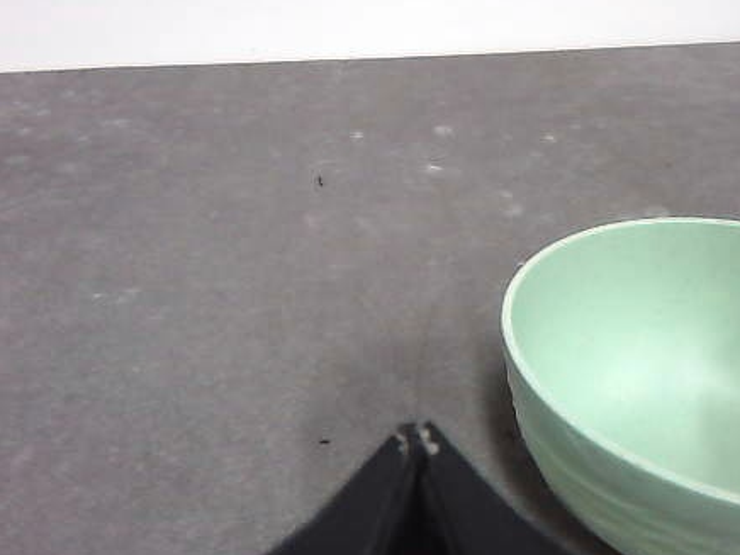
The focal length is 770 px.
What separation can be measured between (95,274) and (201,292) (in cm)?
6.4

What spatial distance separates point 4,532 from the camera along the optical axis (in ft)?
0.916

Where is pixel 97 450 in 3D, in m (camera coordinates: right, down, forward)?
(-0.107, 0.069, 0.312)

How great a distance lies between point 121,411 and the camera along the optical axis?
33.1cm

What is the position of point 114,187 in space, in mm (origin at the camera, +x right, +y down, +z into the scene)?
(-169, -60, 527)

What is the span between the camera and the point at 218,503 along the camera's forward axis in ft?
0.933

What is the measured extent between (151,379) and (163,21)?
494mm

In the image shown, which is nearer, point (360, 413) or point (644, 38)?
point (360, 413)

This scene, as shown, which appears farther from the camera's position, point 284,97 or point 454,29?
point 454,29

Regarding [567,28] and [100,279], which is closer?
[100,279]

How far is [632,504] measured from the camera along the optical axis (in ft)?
0.646

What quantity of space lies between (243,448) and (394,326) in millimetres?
100

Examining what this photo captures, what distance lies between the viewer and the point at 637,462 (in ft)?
0.611

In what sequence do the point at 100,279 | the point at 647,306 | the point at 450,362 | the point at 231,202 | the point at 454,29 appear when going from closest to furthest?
1. the point at 647,306
2. the point at 450,362
3. the point at 100,279
4. the point at 231,202
5. the point at 454,29

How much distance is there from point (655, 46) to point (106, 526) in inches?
27.73

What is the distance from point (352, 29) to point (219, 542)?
0.588m

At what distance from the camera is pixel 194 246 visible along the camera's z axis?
17.78 inches

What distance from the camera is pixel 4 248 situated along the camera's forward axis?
45.8 cm

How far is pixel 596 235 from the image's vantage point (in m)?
0.290

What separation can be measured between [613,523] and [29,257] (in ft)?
1.185

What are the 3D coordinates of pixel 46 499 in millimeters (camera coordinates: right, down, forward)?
(-118, 82, 291)

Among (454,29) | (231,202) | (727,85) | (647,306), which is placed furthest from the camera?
(454,29)

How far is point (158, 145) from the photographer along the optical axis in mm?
590
